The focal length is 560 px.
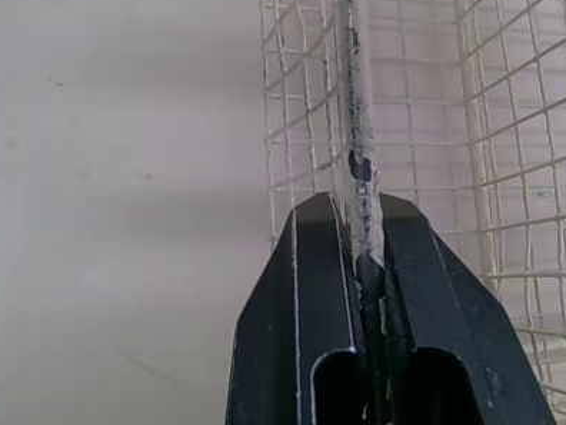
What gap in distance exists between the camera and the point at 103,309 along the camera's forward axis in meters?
0.168

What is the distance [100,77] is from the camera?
0.562 ft

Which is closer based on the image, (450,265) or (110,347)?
(450,265)

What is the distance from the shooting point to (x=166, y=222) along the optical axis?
0.174m

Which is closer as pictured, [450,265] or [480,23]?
[450,265]

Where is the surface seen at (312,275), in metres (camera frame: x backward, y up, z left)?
(-0.070, -0.008, -0.004)

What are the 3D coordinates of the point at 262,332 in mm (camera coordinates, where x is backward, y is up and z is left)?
(-66, -14, 2)

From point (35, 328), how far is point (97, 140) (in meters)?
0.057

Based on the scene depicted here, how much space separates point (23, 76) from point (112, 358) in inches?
3.44

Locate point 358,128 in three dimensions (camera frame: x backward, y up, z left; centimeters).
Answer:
(-7.2, 1.1, -1.0)

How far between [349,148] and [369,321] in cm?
2.2

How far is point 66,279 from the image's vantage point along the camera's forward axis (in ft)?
0.542

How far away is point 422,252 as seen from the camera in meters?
0.071

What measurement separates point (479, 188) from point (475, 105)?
32mm

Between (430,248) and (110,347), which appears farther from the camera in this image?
(110,347)

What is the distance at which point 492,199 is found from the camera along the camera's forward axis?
0.206m

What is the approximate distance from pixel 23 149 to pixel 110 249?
3.9 cm

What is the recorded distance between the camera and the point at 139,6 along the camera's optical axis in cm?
17.5

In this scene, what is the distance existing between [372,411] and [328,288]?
1.5 cm

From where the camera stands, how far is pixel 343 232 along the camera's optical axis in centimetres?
7.5

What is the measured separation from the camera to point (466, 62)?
0.209 meters
